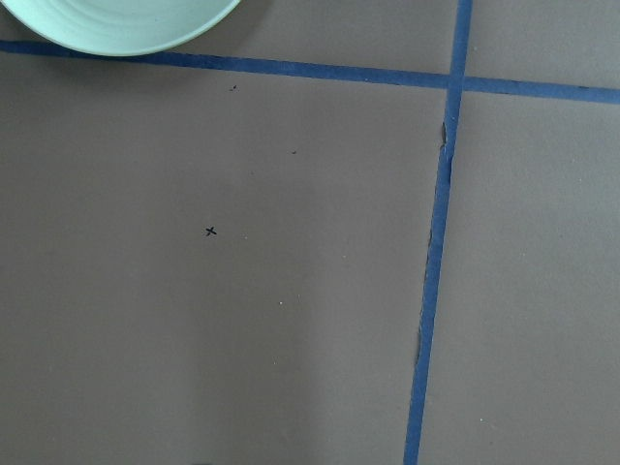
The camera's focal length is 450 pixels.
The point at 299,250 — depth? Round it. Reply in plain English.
The z-distance from the camera to the point at 299,250 is 33 centimetres.

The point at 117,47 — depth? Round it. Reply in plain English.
The z-distance from the camera to the point at 117,47 is 31 centimetres.

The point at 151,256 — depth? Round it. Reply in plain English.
The z-distance from the camera to the point at 151,256 is 34 centimetres.

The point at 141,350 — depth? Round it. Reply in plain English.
The z-distance from the camera to the point at 141,350 is 35 centimetres.

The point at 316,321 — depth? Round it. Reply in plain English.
The z-distance from the camera to the point at 316,321 is 34 centimetres.

